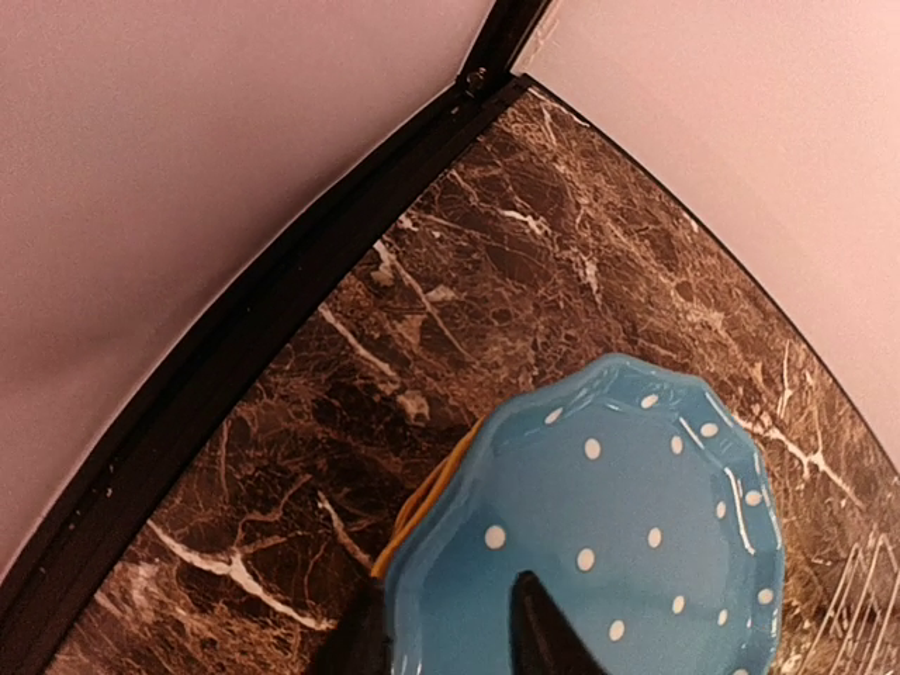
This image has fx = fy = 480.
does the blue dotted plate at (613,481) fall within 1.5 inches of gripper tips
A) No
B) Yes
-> A
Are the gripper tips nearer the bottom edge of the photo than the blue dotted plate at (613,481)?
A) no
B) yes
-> B
